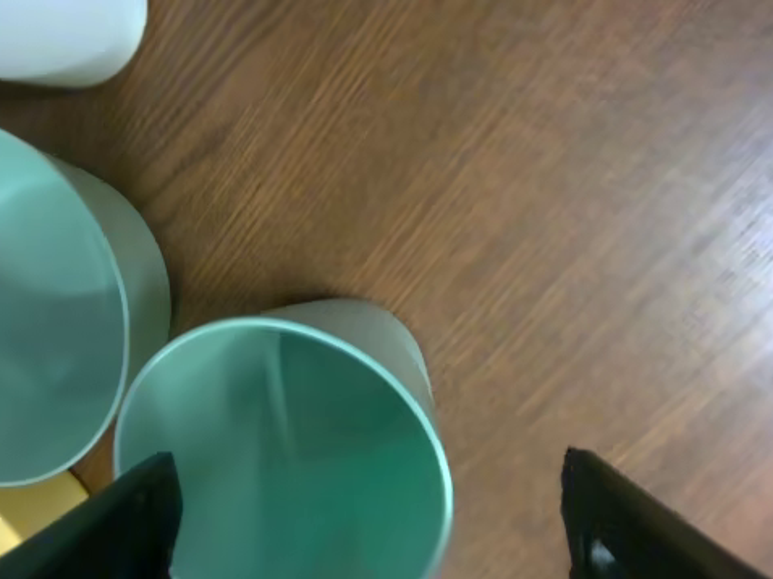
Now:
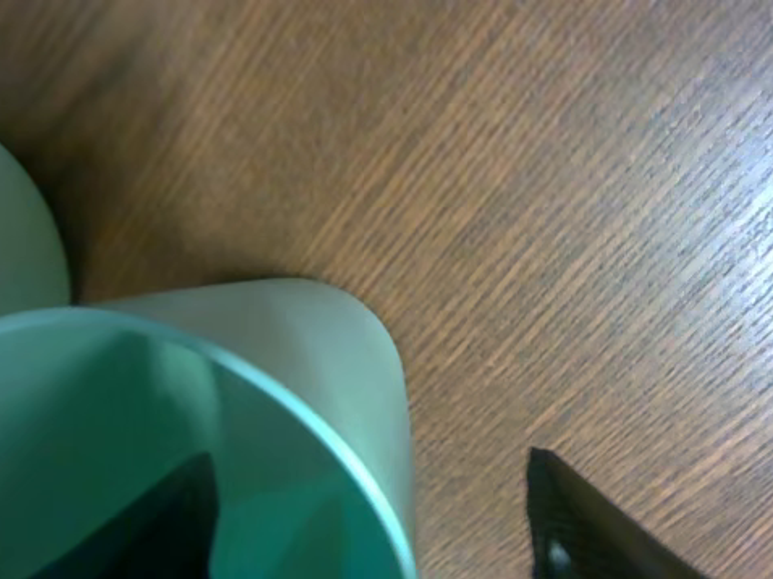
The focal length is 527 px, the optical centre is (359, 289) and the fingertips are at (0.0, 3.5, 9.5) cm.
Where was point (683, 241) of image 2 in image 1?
[628, 274]
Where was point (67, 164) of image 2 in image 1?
[170, 213]
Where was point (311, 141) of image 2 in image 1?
[358, 198]
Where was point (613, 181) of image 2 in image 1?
[577, 231]
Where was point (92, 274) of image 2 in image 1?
[185, 296]
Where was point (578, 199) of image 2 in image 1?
[551, 244]
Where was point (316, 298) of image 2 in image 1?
[366, 313]
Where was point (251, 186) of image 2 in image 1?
[311, 230]
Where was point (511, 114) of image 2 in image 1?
[504, 181]
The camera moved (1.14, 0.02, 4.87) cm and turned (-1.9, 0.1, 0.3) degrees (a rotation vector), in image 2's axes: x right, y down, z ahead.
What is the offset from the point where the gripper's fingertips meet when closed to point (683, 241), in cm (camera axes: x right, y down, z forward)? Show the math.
Match in image 1: (628, 274)
Lens distortion: small
With the camera's turn undone = (628, 274) rotated by (1.9, -0.1, -0.3) degrees = (627, 255)
Shift in x = 627 - 683 = -56 px
Pixels from centre = 627 - 359 = 268 px
Depth = (focal length × move right - pixels from centre × move ahead) / shift = (527 × 1.14 - 268 × 4.87) / (-56) = (600.78 - 1305.16) / (-56) = -704.38 / (-56) = 12.6 cm
Right of the camera = (x - centre x) × depth / focal length = (683 - 359) × 12.6 / 527 = 7.7 cm
Down from the camera = (y - centre y) × depth / focal length = (241 - 289) × 12.6 / 527 = -1.1 cm
Offset = (right, down, depth) - fingertips = (7.7, -1.1, 12.6) - (0.0, 3.5, 9.5) = (7.7, -4.6, 3.1) cm
If I closed now, would that point be between the fingertips? no
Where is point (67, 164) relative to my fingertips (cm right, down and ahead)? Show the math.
Match in image 1: (170, 213)
Lens distortion: small
With the camera's turn undone = (170, 213) rotated by (1.9, -0.1, -0.3) degrees = (168, 196)
Shift in x = 168 - 67 = 101 px
Pixels from centre = 168 - 359 = -191 px
Depth = (focal length × move right - pixels from centre × move ahead) / shift = (527 × 1.14 - (-191) × 4.87) / 101 = (600.78 - (-930.17)) / 101 = 1530.95 / 101 = 15.2 cm
Right of the camera = (x - centre x) × depth / focal length = (67 - 359) × 15.2 / 527 = -8.4 cm
Down from the camera = (y - centre y) × depth / focal length = (164 - 289) × 15.2 / 527 = -3.6 cm
Offset = (right, down, depth) - fingertips = (-8.4, -3.6, 15.2) - (0.0, 3.5, 9.5) = (-8.4, -7.1, 5.7) cm
If I closed now, would that point be between the fingertips? no
